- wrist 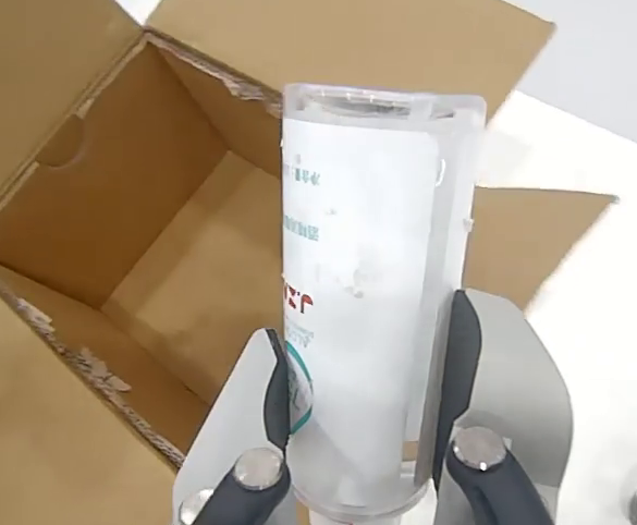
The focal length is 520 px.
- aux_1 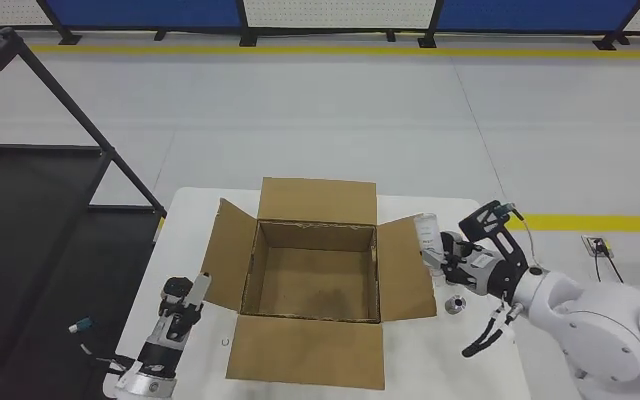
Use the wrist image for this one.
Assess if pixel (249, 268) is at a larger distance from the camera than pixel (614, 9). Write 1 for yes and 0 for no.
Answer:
0
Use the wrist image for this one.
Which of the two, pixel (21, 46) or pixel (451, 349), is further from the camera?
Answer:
pixel (21, 46)
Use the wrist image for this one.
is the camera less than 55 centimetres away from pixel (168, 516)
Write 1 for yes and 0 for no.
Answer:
1
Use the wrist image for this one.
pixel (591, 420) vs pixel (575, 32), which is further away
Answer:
pixel (575, 32)
